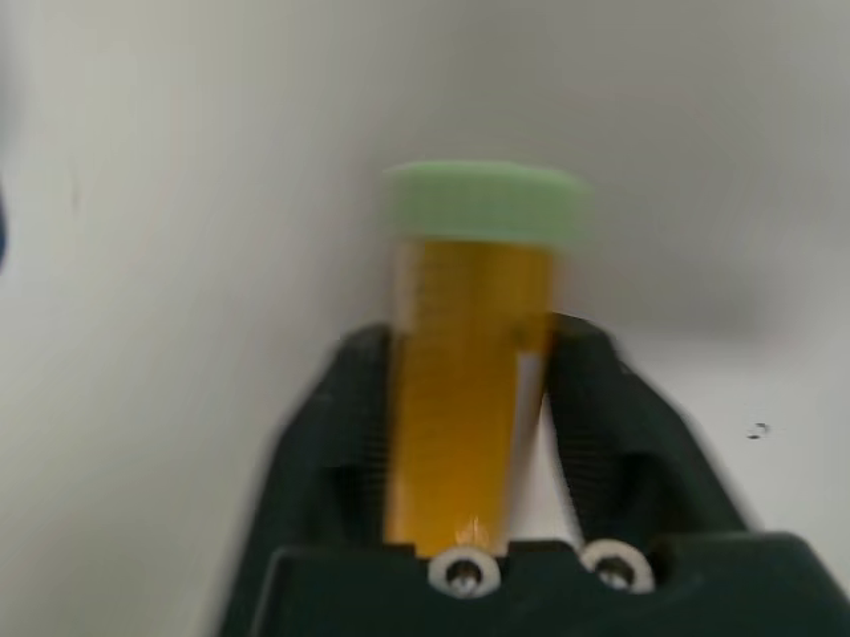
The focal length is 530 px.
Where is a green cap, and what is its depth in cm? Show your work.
Position in the image: (500, 202)
Edge pixels: (482, 240), (488, 162)
Size in the image = √((488 - 482)² + (240 - 162)²) = 78 px
True size ≈ 1.2 cm
Distance = focal length × true size / size in the image = 530 × 1.2 / 78 = 8.2 cm
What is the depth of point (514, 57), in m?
0.094
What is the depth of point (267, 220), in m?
0.107
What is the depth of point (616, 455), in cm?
6.9
